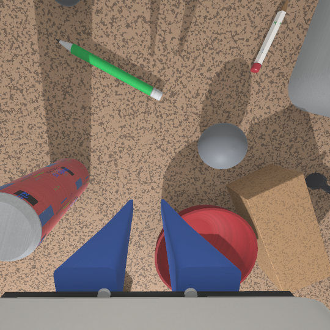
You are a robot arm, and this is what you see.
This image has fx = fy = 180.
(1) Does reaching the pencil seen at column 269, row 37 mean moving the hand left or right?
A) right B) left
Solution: A
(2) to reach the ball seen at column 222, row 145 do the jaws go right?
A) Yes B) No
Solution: A
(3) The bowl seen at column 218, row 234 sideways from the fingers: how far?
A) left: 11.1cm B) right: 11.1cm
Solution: B
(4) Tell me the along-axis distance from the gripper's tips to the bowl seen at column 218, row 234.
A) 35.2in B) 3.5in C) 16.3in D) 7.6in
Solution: B
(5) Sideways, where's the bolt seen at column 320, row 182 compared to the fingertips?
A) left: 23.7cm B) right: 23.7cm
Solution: B
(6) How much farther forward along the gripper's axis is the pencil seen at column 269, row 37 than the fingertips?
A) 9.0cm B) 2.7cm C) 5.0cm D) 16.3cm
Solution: A
